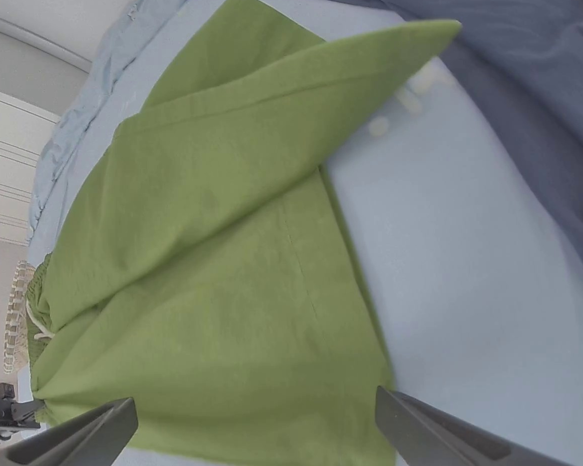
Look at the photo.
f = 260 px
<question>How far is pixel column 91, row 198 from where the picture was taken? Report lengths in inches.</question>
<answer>Its depth is about 6.9 inches.</answer>
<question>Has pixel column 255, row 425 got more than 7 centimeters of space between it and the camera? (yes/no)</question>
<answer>Yes</answer>
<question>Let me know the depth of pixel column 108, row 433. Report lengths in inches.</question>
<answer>I'd estimate 2.0 inches.</answer>
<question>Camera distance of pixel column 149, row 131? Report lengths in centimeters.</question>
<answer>Maybe 15.6 centimeters.</answer>
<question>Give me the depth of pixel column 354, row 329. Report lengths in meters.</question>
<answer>I'd say 0.099 meters.</answer>
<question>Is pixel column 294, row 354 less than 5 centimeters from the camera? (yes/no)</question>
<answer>No</answer>
